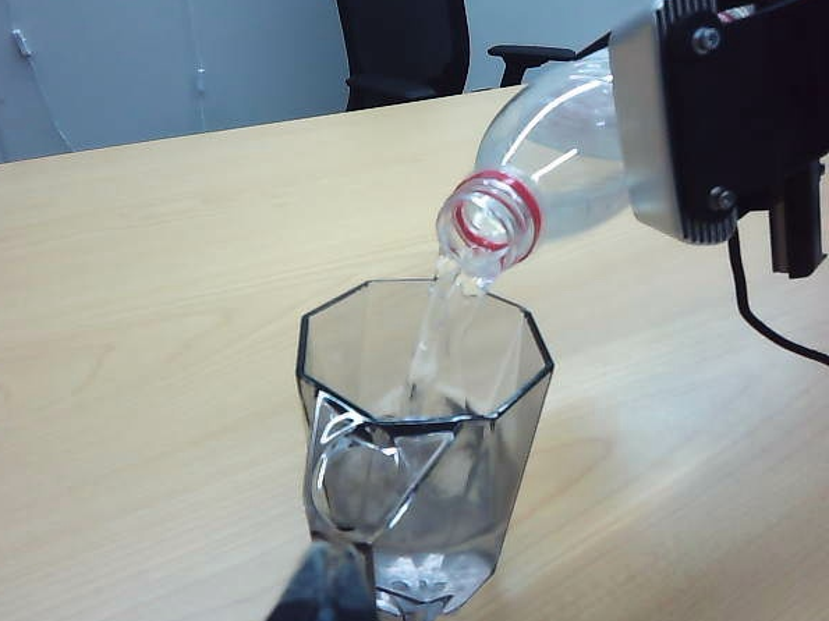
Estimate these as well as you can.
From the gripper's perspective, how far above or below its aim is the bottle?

Up by 1.7 centimetres.

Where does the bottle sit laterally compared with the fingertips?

Right by 5.8 centimetres.

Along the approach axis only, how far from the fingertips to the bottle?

14.5 centimetres.

